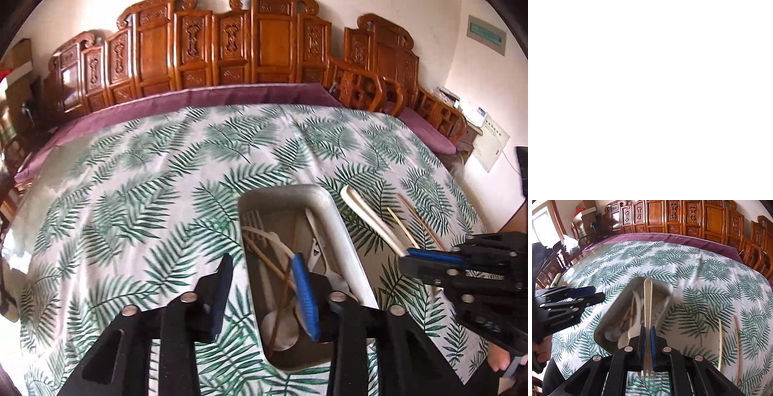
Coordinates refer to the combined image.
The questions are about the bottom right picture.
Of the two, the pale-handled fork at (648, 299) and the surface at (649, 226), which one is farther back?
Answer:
surface at (649, 226)
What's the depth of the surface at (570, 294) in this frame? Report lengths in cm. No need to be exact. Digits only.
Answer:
14
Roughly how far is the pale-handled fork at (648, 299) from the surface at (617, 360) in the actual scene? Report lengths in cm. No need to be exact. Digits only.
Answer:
9
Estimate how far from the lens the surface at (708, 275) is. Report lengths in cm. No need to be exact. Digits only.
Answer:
34
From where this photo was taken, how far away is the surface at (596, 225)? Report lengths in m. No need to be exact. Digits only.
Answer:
1.20
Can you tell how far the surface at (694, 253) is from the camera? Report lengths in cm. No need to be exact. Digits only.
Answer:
45
